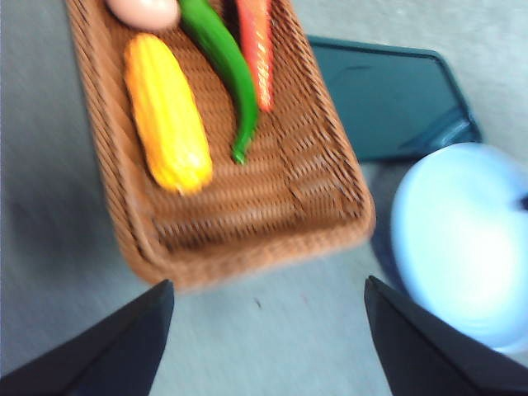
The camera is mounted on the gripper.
The side-to-side move that centers the gripper on the dark tray located at (384, 103) is 5.6 inches to the right.
The Euclidean distance from the gripper fingertips to the basket located at (247, 215) is 7.7 inches.
The axial distance from the jaws to the dark tray located at (384, 103) is 14.8 inches.
